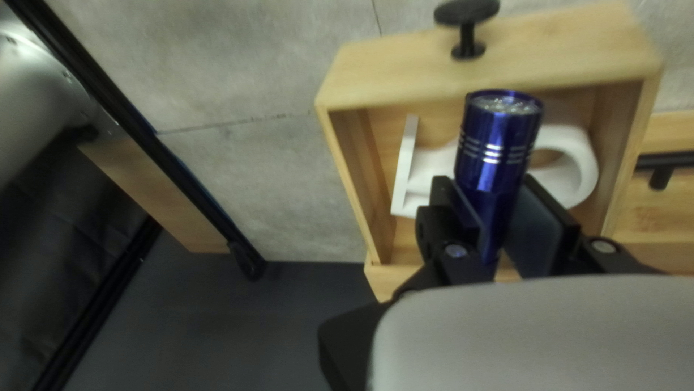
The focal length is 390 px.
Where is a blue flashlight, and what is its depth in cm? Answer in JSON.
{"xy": [502, 120], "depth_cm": 12.9}
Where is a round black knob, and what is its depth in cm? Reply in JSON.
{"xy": [459, 16], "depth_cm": 18.2}
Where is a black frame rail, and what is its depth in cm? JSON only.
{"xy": [51, 23], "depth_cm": 38.0}
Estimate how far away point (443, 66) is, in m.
0.203
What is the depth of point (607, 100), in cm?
21.5
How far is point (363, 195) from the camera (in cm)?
27.8
